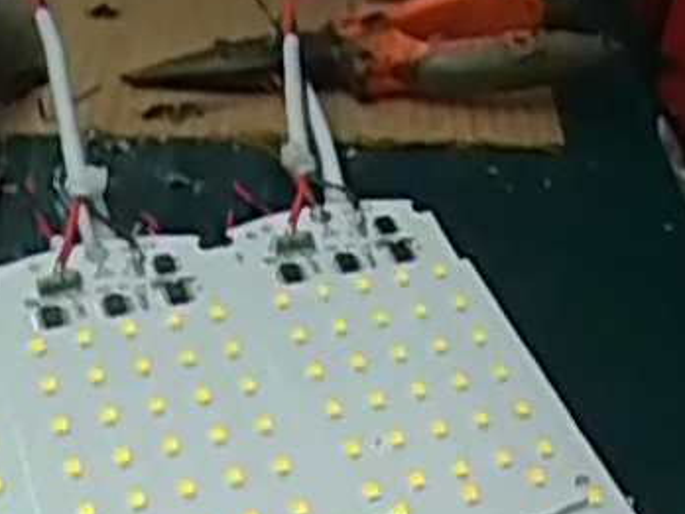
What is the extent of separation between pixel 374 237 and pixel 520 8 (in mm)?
174

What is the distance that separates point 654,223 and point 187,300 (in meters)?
0.172

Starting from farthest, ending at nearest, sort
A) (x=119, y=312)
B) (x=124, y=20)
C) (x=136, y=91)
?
(x=124, y=20), (x=136, y=91), (x=119, y=312)

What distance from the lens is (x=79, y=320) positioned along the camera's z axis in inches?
10.37

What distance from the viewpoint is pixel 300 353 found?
0.872ft

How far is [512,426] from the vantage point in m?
0.260

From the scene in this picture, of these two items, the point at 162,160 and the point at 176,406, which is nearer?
the point at 176,406

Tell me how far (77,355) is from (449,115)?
0.196 m

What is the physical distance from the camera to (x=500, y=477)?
0.249m

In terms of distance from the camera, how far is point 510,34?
42.2 cm

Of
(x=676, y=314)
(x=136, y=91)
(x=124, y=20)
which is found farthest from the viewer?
(x=124, y=20)

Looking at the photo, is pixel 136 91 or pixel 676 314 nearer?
pixel 676 314

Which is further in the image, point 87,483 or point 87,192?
point 87,192

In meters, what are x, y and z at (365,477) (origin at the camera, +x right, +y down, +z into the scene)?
(0.004, 0.041, 0.246)

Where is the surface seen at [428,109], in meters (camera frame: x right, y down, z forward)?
(0.027, -0.047, 0.423)

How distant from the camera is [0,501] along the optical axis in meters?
0.233

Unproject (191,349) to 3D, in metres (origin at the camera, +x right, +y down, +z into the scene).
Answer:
(-0.029, 0.018, 0.262)

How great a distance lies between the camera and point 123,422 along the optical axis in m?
0.249

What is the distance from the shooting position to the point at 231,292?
0.898 ft

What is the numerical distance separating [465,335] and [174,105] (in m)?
0.176

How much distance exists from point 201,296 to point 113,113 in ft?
0.529

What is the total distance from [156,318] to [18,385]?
0.031 meters

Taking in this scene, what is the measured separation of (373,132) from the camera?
1.362ft
